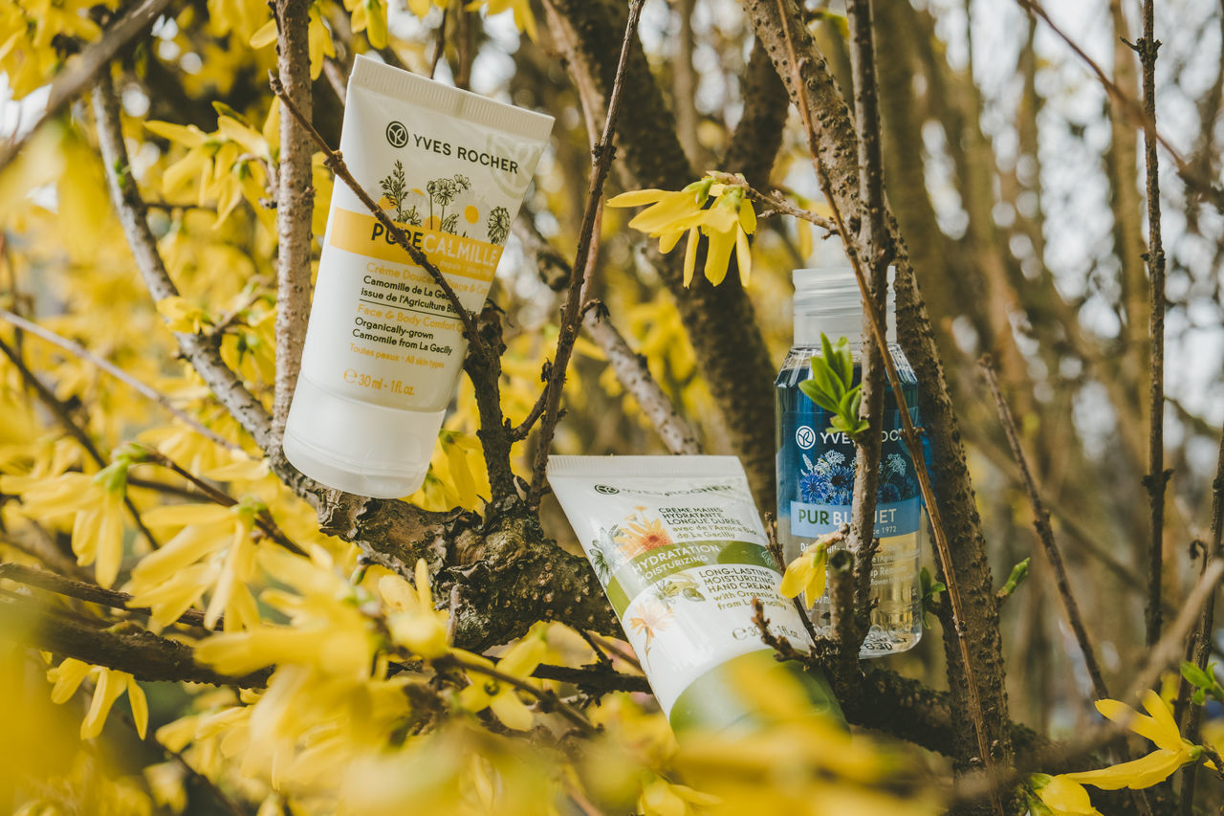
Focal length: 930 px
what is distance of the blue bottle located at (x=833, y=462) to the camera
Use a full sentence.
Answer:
Seen from the camera, the blue bottle located at (x=833, y=462) lies at a depth of 0.218 m.
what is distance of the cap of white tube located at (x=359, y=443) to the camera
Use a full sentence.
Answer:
Seen from the camera, the cap of white tube located at (x=359, y=443) lies at a depth of 0.229 m.
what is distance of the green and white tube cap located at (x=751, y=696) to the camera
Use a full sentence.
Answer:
Seen from the camera, the green and white tube cap located at (x=751, y=696) lies at a depth of 0.178 m.
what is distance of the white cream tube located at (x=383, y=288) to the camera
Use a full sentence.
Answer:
Seen from the camera, the white cream tube located at (x=383, y=288) lies at a depth of 0.224 m.
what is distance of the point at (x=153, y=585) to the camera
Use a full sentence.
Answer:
Seen from the camera, the point at (x=153, y=585) lies at a depth of 0.204 m.
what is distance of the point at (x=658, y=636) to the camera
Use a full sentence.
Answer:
Seen from the camera, the point at (x=658, y=636) lies at a depth of 0.202 m.
